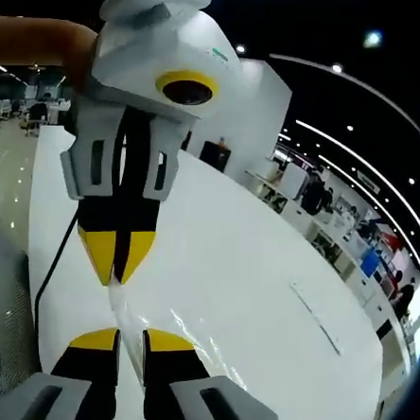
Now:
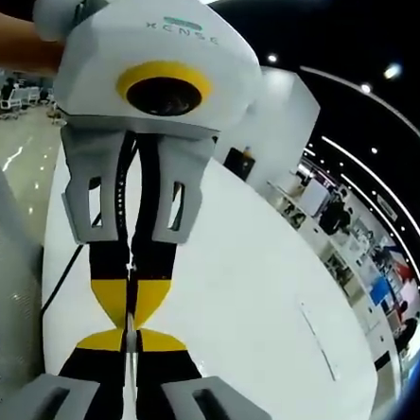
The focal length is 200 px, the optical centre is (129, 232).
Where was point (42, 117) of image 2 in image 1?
[15, 130]
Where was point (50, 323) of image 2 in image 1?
[42, 327]
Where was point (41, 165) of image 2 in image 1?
[18, 177]
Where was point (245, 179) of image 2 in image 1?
[222, 170]
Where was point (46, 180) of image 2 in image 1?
[25, 192]
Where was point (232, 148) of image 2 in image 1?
[206, 142]
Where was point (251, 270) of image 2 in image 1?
[237, 255]
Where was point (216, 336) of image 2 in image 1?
[211, 322]
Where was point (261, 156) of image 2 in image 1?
[236, 146]
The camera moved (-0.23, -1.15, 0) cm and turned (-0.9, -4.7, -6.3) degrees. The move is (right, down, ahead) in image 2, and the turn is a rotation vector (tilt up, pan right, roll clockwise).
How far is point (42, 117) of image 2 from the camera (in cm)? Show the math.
Match in image 1: (15, 130)
Lens distortion: too large to triangulate
Estimated depth ≈ 434.2 cm
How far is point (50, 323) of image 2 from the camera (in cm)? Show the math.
Match in image 1: (42, 327)
Lens distortion: too large to triangulate
Estimated depth ≈ 21.8 cm
